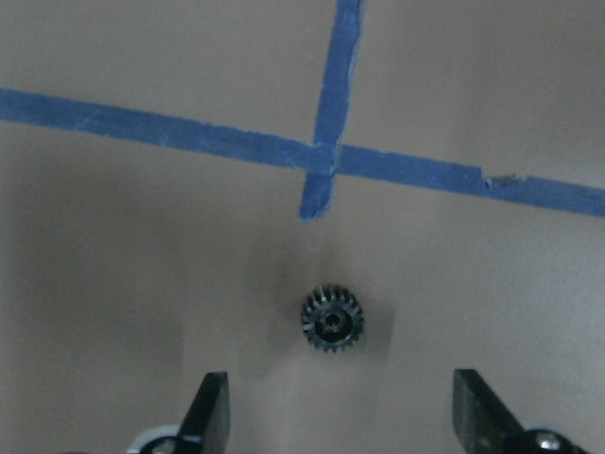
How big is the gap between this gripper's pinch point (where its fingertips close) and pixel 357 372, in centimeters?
1.1

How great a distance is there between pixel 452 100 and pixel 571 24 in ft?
0.15

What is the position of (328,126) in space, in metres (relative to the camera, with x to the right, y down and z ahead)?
(0.008, -0.034, 0.145)

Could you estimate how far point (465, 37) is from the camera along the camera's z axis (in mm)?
141

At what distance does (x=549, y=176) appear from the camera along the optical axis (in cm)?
15.3

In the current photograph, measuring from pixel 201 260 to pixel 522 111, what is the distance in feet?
0.40

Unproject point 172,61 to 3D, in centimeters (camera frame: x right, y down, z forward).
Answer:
(-4.2, -5.3, 13.9)

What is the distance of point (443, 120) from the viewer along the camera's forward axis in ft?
0.48

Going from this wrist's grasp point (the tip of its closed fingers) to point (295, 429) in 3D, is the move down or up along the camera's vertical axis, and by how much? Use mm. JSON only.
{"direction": "down", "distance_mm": 21}

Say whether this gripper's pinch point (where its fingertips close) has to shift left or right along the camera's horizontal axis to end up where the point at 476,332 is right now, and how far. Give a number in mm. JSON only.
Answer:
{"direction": "right", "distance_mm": 52}

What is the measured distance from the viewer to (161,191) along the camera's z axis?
148mm

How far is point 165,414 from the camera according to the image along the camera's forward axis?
168 mm

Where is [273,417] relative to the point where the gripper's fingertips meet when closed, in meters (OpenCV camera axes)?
(-0.025, 0.016, 0.010)

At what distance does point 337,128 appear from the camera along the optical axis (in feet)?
0.48

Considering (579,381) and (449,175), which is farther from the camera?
(579,381)

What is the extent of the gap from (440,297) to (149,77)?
12.5cm

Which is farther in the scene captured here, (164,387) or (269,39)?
(164,387)

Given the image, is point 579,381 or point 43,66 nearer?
point 43,66

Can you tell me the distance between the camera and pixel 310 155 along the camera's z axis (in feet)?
0.48

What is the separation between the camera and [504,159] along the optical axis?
15.1 cm

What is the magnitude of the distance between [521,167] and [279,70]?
0.292 ft

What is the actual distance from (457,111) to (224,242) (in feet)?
0.30

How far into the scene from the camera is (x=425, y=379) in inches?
6.66

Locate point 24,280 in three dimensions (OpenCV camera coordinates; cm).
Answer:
(-9.8, 1.8, 15.3)

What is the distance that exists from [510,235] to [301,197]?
77mm
